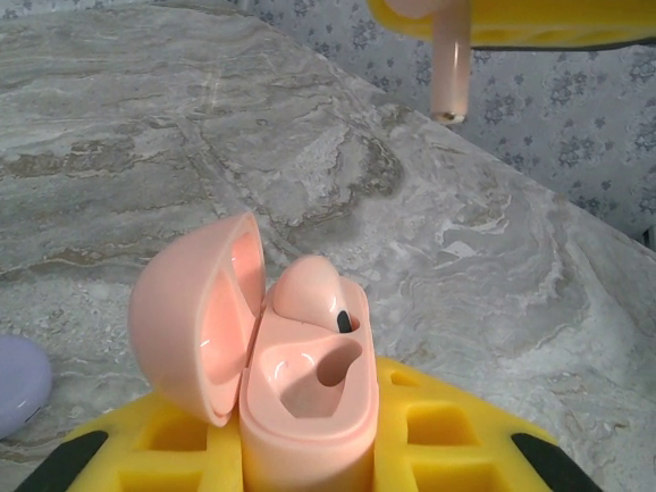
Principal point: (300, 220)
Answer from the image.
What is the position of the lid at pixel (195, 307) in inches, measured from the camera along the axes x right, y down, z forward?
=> (-0.5, 0.4, 2.2)
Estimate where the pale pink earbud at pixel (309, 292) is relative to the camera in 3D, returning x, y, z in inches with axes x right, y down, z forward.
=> (0.1, 0.5, 3.1)
